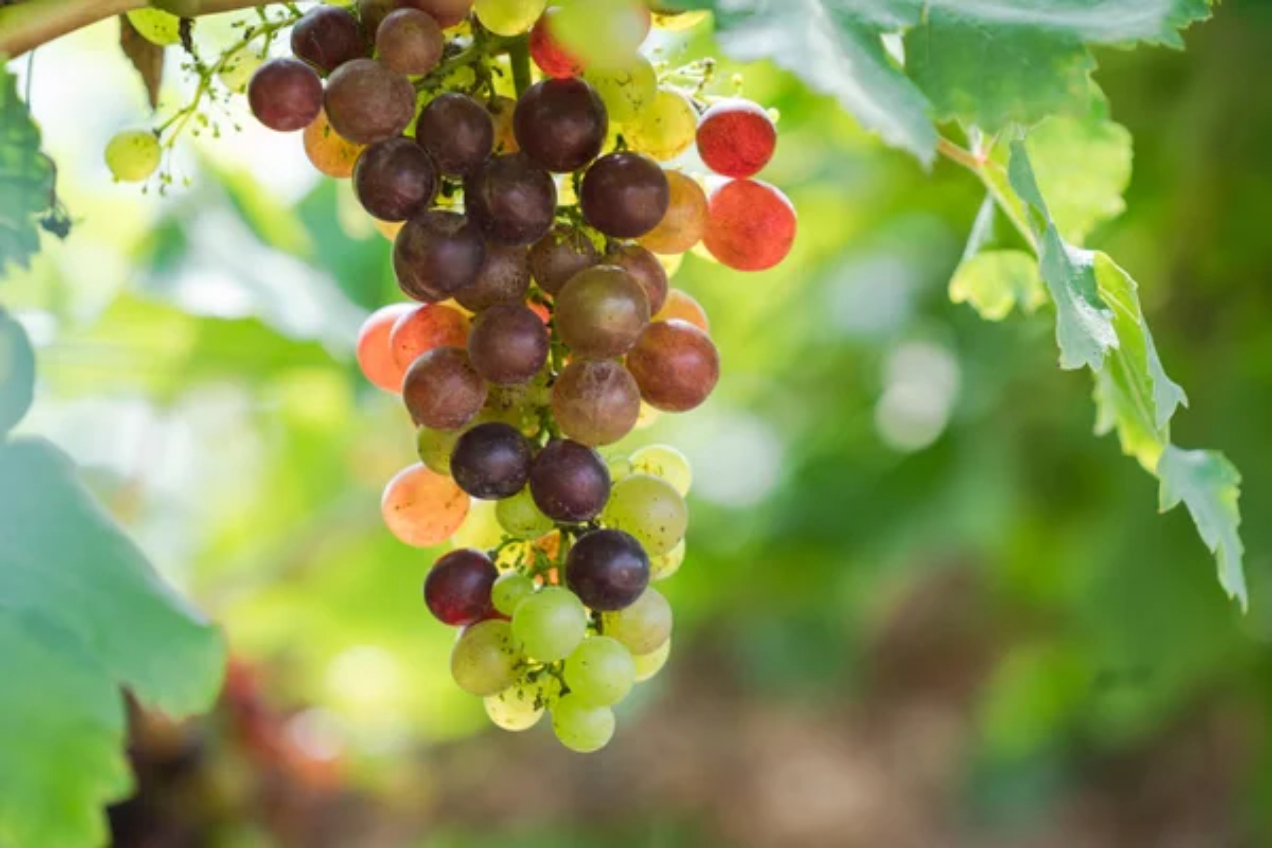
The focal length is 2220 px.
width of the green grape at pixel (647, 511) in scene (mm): 17
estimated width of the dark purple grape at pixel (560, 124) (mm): 17
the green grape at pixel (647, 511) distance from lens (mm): 433
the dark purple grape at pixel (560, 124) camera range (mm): 405
